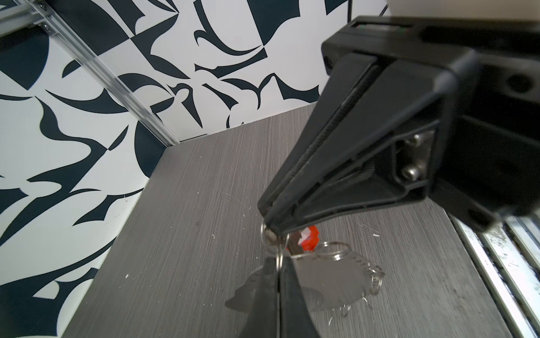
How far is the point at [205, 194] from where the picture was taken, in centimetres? ~46.3cm.
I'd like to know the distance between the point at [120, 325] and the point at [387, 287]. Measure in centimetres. ~45.2cm.
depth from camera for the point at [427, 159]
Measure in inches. ~2.9in.
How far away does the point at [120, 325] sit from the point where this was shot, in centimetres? ~34.0cm.
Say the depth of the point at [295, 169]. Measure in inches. ~3.1in.
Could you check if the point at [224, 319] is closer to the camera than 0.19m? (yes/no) No.
